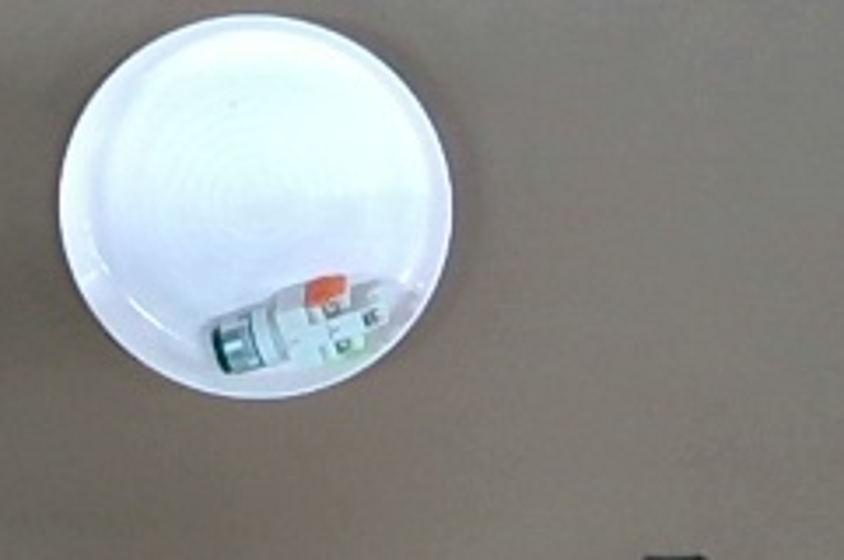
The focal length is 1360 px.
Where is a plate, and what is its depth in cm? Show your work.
Location: (250, 155)
Opposite edges: (61, 206), (450, 206)
Span in pixels = 450 - 61 = 389 px
Real span ~ 18.4 cm
Distance = focal length * real span / span in pixels = 1360 * 18.4 / 389 = 64.3 cm
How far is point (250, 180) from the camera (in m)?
0.650
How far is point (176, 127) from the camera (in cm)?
64.7
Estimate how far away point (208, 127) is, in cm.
64.7
